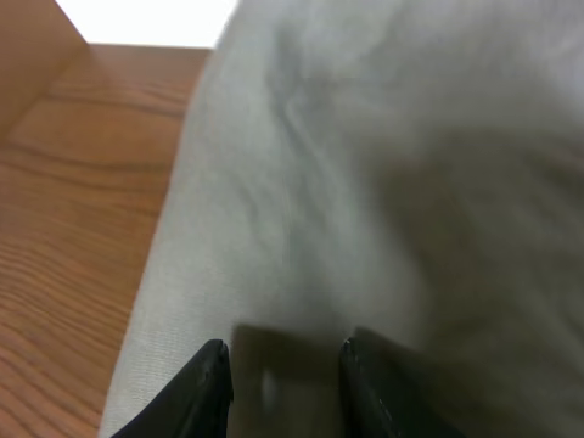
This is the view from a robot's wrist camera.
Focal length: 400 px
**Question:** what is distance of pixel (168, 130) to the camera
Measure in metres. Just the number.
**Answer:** 0.301

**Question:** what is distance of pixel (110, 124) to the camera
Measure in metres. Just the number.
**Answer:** 0.323

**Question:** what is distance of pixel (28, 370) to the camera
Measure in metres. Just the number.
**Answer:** 0.223

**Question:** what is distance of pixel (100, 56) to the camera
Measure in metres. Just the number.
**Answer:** 0.385

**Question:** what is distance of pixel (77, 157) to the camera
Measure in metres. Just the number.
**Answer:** 0.312

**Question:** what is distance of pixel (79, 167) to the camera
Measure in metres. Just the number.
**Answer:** 0.305

